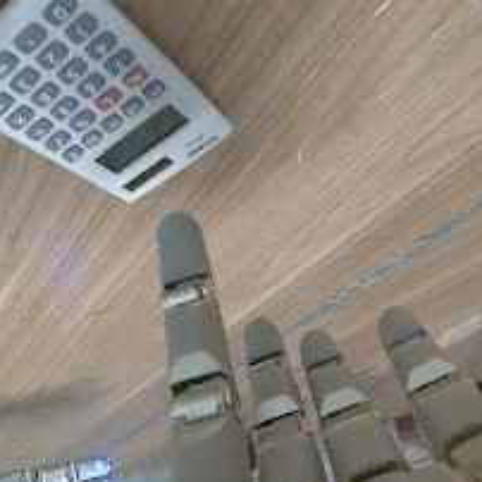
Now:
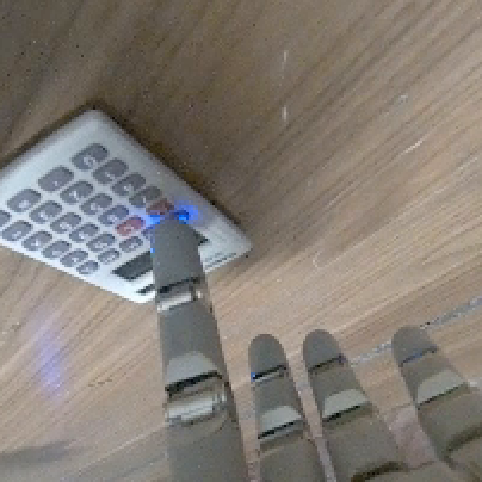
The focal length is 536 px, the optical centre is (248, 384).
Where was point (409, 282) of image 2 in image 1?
[398, 183]
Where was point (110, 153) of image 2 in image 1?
[80, 5]
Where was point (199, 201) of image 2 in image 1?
[173, 70]
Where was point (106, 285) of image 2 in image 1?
[94, 177]
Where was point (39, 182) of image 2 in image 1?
[15, 42]
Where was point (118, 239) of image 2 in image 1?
[98, 117]
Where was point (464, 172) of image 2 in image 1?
[439, 39]
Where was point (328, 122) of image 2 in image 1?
out of view
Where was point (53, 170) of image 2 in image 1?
[27, 27]
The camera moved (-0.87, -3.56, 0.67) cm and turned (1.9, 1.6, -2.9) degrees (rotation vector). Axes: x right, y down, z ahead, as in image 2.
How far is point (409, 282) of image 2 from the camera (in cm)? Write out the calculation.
In image 1: (398, 183)
Lens distortion: small, but non-square pixels can throw off triangulation
Depth ≈ 28.6 cm
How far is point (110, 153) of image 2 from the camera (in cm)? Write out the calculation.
In image 1: (80, 5)
Lens distortion: small, but non-square pixels can throw off triangulation
Depth ≈ 13.9 cm
